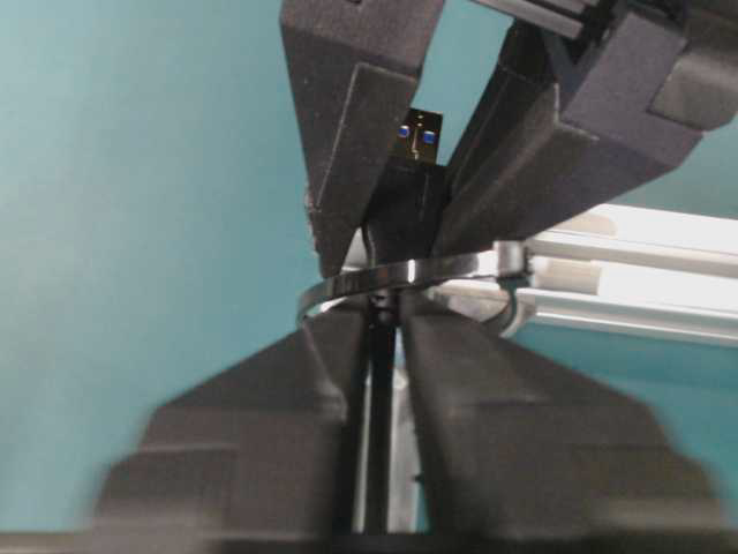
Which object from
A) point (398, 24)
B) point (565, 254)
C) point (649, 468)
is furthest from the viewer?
point (565, 254)

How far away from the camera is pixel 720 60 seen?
93mm

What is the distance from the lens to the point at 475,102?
24.2 centimetres

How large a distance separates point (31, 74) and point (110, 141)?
3.4 centimetres

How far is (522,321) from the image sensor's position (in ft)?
0.642

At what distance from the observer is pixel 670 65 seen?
94 millimetres

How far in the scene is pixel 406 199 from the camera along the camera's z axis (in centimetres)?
14.7

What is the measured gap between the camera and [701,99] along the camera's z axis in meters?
0.096

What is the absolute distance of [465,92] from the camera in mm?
243

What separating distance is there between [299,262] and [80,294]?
0.207 ft

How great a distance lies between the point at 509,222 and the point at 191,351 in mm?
118

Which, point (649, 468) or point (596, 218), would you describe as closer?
point (649, 468)

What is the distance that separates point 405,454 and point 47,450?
9.6 centimetres

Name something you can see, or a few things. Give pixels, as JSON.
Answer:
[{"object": "wire", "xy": [378, 392]}]

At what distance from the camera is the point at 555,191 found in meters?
0.114

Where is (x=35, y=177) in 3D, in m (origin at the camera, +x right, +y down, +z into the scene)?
(-0.098, -0.033, 0.223)

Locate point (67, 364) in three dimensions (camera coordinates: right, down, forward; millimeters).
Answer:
(-83, 21, 208)
